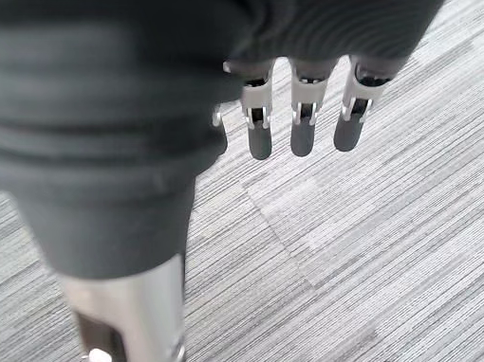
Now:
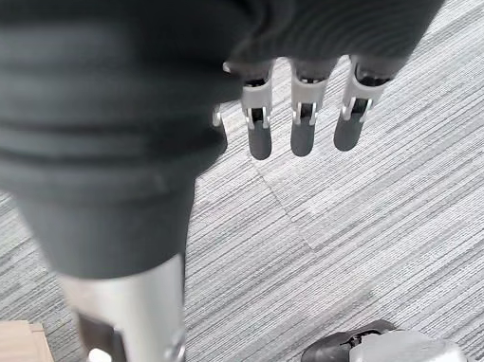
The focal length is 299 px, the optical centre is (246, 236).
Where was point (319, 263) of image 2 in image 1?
[320, 301]
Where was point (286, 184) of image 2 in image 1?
[283, 217]
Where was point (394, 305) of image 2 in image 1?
[399, 345]
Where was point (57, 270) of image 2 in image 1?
on the gripper
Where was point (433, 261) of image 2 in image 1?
[436, 296]
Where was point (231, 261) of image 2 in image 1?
[227, 300]
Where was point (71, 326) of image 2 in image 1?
out of view
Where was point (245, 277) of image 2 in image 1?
[243, 317]
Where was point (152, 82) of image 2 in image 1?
on the gripper
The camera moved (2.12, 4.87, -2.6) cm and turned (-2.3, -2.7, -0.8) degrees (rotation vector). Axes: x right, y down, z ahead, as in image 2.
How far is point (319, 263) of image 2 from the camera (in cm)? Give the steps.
Match in image 1: (320, 301)
Lens distortion: small
Corrected for the turn = (320, 301) rotated by (2.3, 2.7, 0.8) degrees = (334, 290)
Shift in y = 290 − 263 = 27 px
Pixels from centre = 290 − 236 = 54 px
Depth = (focal length × move down − pixels from centre × move ahead) / shift = (299 × 4.87 − 54 × (-2.6)) / 27 = (1456.13 − (-140.4)) / 27 = 1596.53 / 27 = 59.1 cm
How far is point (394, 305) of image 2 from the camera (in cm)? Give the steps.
Match in image 1: (399, 345)
Lens distortion: small
Corrected for the turn = (399, 345) rotated by (2.3, 2.7, 0.8) degrees = (413, 336)
Shift in y = 336 − 305 = 31 px
Pixels from centre = 336 − 236 = 100 px
Depth = (focal length × move down − pixels from centre × move ahead) / shift = (299 × 4.87 − 100 × (-2.6)) / 31 = (1456.13 − (-260)) / 31 = 1716.13 / 31 = 55.4 cm
